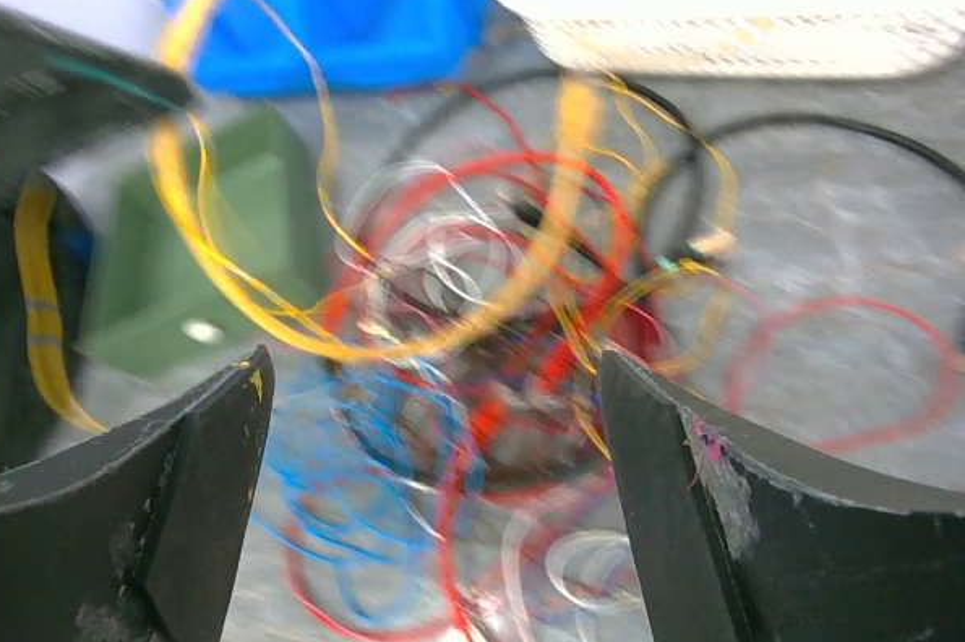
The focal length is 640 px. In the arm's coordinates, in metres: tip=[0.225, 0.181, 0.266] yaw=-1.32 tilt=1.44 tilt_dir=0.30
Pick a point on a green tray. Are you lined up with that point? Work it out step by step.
Green tray: at (281, 239)
Going straight down, the gripper lands at: (608, 546)
Offset right in the image ≈ -0.200 m
Offset up in the image ≈ 0.218 m
Image right, in the arm's axes = (cos(yaw), sin(yaw)) = (cos(-1.32), sin(-1.32)) = (0.248, -0.969)
Image up, in the arm's axes = (-sin(yaw), cos(yaw)) = (0.969, 0.248)
Move = offset right · image right + offset up · image up = -0.200 · (0.248, -0.969) + 0.218 · (0.969, 0.248) = (0.162, 0.248) m
Goal = tip + move = (0.225, 0.181) + (0.162, 0.248) = (0.387, 0.429) m
Length of the move = √(0.162² + 0.248²) = 0.296 m
Lined up (within 0.02 m)? 0.296 ≥ 0.02, so no
